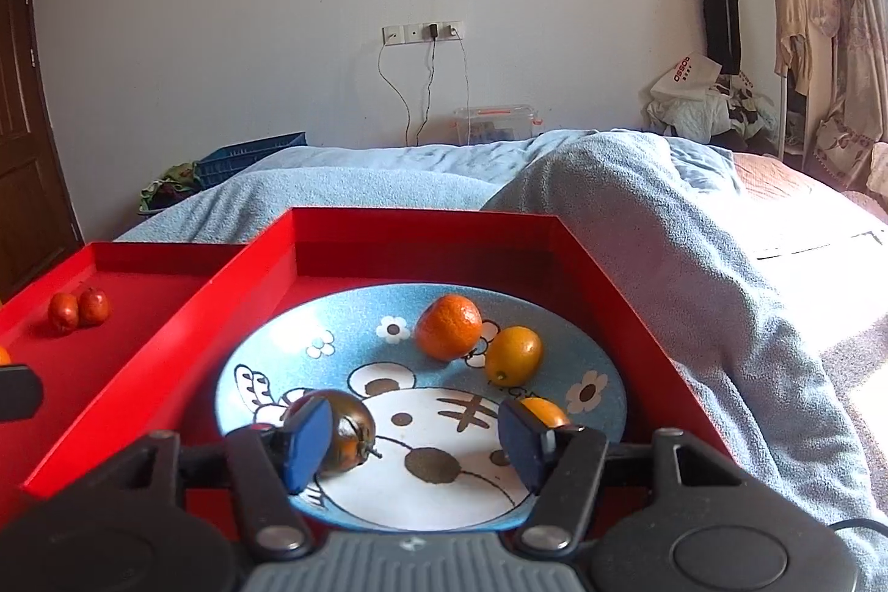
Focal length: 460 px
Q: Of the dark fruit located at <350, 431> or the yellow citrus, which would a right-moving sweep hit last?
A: the yellow citrus
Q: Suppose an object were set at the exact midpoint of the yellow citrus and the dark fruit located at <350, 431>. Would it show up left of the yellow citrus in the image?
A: yes
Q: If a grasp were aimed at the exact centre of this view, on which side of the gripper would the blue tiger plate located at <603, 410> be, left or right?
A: right
